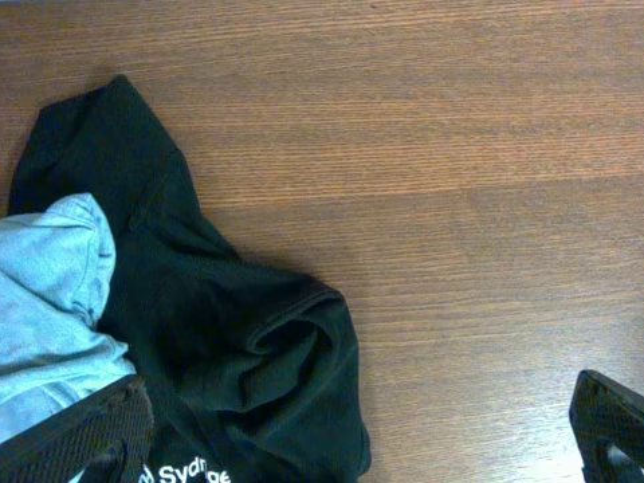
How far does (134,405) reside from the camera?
0.304 feet

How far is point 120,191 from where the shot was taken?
0.28 m

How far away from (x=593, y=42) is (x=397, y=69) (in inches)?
5.83

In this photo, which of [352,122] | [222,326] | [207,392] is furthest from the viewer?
[352,122]

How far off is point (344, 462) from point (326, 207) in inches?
6.43

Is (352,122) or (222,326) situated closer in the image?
(222,326)

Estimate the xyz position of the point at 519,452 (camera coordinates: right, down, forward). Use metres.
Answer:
(0.137, 0.146, 0.287)

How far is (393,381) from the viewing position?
291 mm

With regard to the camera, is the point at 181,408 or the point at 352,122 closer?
the point at 181,408

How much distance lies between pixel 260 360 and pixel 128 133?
0.16 metres

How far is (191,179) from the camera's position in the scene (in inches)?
11.84

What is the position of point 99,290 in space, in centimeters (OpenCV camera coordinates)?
(-12.9, 2.9, 26.9)

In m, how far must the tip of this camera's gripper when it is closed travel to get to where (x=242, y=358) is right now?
0.17

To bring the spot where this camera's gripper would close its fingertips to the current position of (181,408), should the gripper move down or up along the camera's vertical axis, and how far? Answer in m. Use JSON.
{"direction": "down", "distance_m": 0.066}

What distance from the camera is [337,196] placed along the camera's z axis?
298 mm

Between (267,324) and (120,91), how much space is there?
0.573ft

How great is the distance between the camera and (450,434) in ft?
0.95

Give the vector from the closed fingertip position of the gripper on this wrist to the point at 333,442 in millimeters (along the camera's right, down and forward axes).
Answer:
(-1, 89, 172)

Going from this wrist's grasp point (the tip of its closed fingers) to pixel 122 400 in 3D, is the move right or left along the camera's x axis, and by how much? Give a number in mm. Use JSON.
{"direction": "left", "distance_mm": 47}

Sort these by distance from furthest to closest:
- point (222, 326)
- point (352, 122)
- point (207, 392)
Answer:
point (352, 122), point (222, 326), point (207, 392)

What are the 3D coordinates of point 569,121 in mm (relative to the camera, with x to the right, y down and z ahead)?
(179, -87, 297)

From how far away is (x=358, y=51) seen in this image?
0.993 ft

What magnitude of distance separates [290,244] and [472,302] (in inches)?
5.17

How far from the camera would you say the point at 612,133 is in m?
0.30

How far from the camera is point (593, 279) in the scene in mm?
291

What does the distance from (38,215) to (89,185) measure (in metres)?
0.04
